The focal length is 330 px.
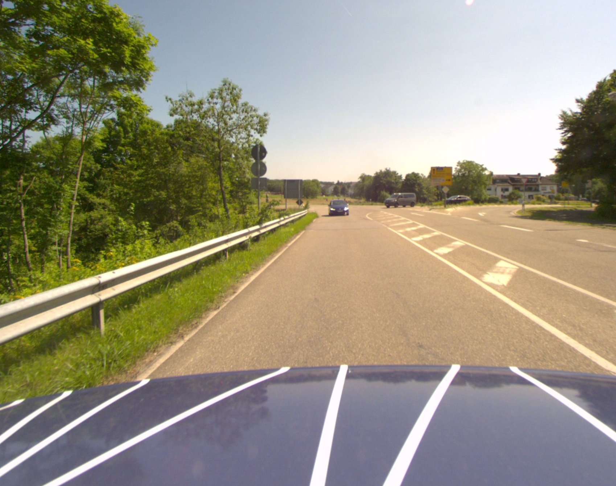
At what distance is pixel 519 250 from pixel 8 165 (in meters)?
13.6

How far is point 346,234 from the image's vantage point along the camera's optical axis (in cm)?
1478

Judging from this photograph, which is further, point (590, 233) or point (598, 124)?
point (598, 124)

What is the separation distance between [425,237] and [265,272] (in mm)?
7592

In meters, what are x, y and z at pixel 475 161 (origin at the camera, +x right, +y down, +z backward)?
(40.20, -19.22, -72.98)

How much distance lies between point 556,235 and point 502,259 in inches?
239

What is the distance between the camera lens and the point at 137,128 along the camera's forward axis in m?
36.2

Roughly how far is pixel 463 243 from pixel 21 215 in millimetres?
13788

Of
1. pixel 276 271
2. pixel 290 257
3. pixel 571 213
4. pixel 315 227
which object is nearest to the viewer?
pixel 276 271

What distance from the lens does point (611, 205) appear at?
89.2 ft

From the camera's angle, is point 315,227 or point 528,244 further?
point 315,227

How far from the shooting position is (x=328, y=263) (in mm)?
8698

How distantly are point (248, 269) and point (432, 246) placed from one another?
6.04 m

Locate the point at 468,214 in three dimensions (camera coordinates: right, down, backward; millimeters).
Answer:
(12997, -2218, -25159)

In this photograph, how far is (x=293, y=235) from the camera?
46.4 feet

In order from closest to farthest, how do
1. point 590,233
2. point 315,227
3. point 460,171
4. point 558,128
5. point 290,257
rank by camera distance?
point 290,257 < point 590,233 < point 315,227 < point 558,128 < point 460,171

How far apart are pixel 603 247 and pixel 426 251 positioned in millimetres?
5272

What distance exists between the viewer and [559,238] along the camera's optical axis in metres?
11.2

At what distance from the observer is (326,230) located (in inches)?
662

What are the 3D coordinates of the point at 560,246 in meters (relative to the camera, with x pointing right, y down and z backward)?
(7.92, 0.13, -9.58)

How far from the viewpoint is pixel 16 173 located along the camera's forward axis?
8989 millimetres

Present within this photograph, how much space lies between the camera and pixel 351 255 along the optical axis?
9.46m
